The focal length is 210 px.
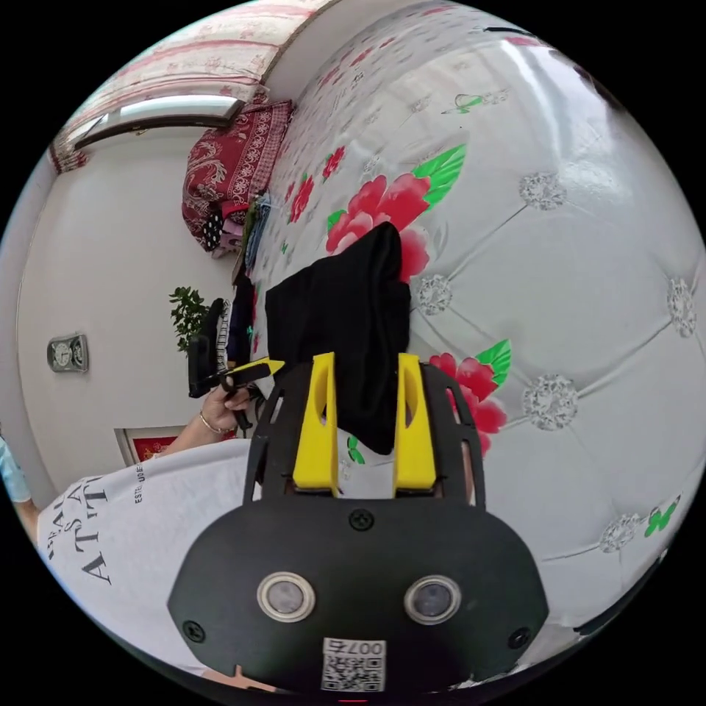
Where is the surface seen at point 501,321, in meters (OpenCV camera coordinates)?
(0.101, -0.026, 0.118)

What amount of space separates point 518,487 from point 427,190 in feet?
0.865

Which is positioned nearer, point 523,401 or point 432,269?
point 523,401

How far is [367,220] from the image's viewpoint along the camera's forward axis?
0.232 m

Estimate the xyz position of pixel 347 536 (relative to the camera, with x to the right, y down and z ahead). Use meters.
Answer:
(-0.001, 0.044, 0.041)

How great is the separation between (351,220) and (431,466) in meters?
0.310

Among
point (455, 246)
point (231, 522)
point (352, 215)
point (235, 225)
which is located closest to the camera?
point (231, 522)

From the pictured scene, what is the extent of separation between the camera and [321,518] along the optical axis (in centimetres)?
4.5

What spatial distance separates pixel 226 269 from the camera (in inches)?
58.09

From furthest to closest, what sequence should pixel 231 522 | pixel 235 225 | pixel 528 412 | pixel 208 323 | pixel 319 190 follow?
pixel 235 225 > pixel 208 323 > pixel 319 190 > pixel 528 412 > pixel 231 522

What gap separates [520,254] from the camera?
101 mm

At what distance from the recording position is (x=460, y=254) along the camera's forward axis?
13.9cm

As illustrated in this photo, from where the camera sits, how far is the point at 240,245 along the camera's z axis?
1204 millimetres

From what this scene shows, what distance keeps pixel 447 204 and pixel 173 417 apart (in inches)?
84.49

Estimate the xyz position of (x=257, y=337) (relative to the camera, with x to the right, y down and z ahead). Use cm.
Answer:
(-38.8, -8.9, 79.9)

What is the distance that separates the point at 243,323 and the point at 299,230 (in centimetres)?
57.6

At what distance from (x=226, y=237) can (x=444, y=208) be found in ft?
4.807

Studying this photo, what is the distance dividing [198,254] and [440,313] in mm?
1941

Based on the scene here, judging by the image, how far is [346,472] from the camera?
259mm

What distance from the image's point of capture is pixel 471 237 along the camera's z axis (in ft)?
0.423

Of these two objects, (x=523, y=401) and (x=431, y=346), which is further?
(x=431, y=346)

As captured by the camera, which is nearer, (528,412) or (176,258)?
(528,412)

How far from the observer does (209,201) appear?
93.0cm
